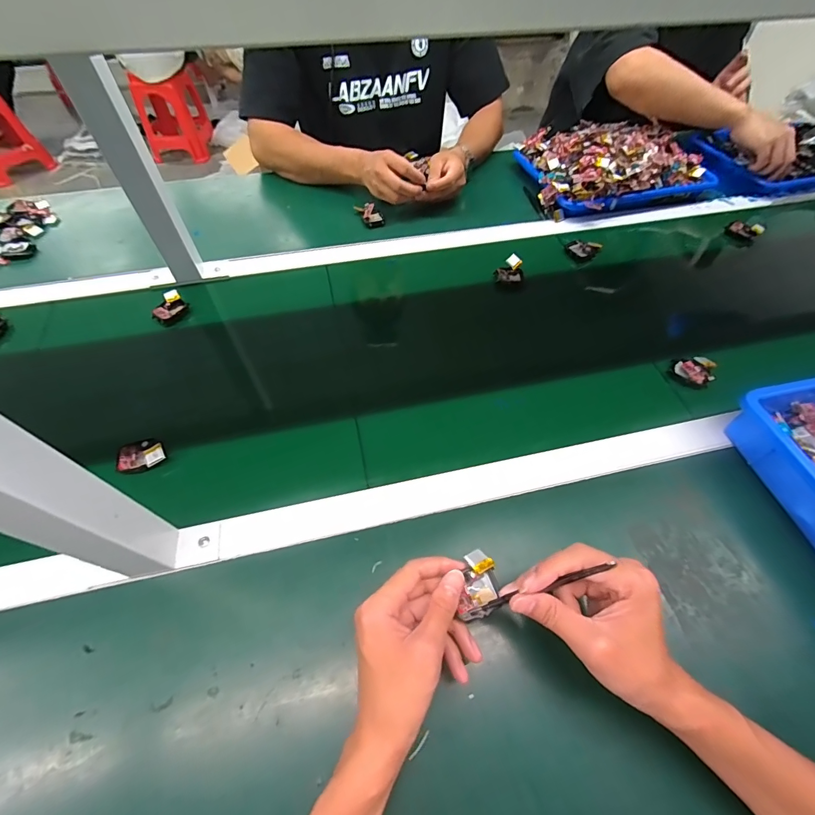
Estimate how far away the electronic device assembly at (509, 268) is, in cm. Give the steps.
Endpoints: (513, 252), (513, 285)
True size ≈ 5.2 cm
Apparent size = 285 - 252 = 33 px
Focal length ≈ 390 px
Depth = focal length × true size / apparent size = 390 × 5.2 / 33 = 61.5 cm
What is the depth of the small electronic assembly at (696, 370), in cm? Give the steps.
Endpoints: (670, 367), (716, 367)
True size ≈ 6.1 cm
Apparent size = 716 - 670 = 46 px
Depth = focal length × true size / apparent size = 390 × 6.1 / 46 = 51.7 cm
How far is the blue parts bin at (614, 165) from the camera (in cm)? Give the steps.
Endpoints: (530, 178), (702, 156)
True size ≈ 33.7 cm
Apparent size = √((702 - 530)² + (178 - 156)²) = 173 px
Depth = focal length × true size / apparent size = 390 × 33.7 / 173 = 76.0 cm
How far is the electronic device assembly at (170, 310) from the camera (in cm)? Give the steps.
Endpoints: (153, 319), (180, 294)
True size ≈ 5.4 cm
Apparent size = √((180 - 153)² + (319 - 294)²) = 37 px
Depth = focal length × true size / apparent size = 390 × 5.4 / 37 = 56.9 cm
